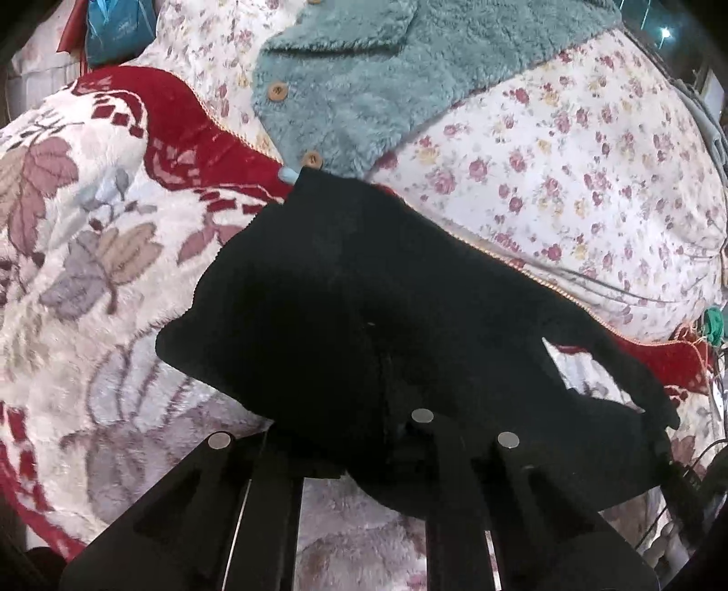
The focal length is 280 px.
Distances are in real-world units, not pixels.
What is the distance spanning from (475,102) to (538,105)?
10.4cm

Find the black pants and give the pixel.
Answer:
(364, 309)

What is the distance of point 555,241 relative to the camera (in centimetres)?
32.1

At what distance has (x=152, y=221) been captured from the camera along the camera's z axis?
202 millimetres

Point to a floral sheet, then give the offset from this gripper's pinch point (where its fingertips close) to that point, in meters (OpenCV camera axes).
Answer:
(568, 159), offset (0.304, -0.236, 0.157)

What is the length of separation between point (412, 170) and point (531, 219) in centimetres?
17.5

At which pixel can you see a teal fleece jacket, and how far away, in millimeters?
(345, 91), 276 millimeters

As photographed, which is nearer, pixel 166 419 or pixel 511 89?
pixel 166 419

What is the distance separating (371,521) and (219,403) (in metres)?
0.098

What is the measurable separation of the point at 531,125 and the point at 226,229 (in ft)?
1.316

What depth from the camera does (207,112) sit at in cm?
30.3

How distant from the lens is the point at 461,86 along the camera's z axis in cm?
26.4

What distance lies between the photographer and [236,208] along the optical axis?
0.774 ft

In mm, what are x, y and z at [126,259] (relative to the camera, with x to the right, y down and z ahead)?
(-189, -30, 166)

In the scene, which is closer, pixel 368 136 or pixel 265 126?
pixel 368 136

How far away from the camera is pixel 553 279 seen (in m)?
0.353

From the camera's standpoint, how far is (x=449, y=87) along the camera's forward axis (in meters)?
0.264

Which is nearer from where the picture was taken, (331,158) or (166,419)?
(166,419)

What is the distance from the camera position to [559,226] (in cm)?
31.4

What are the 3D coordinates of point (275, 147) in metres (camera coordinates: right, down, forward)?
(-0.117, -0.206, 0.333)
